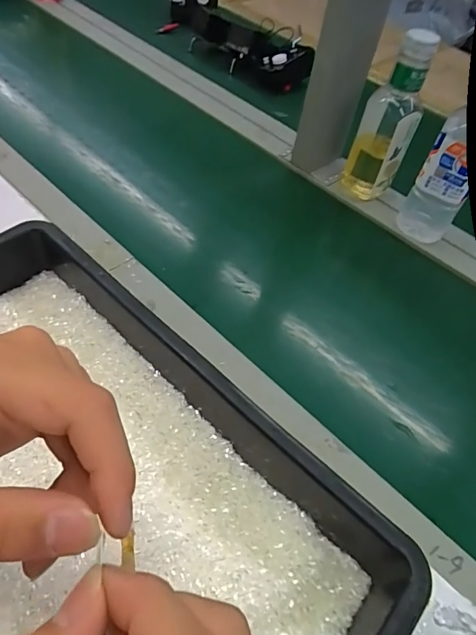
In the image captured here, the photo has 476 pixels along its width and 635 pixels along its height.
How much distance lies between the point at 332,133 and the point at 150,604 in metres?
0.658

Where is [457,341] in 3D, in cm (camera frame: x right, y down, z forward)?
(69.6, 7.6, 138.4)

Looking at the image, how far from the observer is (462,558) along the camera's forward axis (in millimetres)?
345

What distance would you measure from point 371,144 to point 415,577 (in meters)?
0.541

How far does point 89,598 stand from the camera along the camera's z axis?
129mm

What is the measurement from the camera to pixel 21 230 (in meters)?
0.385

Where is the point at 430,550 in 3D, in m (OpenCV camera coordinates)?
(0.153, 0.186, 0.348)

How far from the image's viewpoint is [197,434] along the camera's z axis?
34.5 centimetres

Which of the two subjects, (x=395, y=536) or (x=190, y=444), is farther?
(x=190, y=444)

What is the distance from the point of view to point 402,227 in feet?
1.950

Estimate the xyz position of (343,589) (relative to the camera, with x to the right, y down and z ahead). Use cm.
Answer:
(7.1, 18.1, 29.0)

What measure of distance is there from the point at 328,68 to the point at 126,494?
0.609 meters

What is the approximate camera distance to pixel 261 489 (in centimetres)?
33.0

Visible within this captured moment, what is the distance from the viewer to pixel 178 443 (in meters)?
0.338

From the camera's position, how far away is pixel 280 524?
0.312 metres

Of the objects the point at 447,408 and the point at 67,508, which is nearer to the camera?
the point at 67,508

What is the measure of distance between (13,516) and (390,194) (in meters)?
0.625

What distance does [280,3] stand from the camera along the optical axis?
104.5 cm

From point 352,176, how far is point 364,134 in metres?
0.064

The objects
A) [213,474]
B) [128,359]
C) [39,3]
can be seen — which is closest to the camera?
[213,474]

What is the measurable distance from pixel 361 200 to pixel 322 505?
45.3cm

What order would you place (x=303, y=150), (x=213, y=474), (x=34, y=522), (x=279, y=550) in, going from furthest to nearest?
(x=303, y=150), (x=213, y=474), (x=279, y=550), (x=34, y=522)

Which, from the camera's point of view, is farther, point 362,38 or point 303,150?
point 303,150
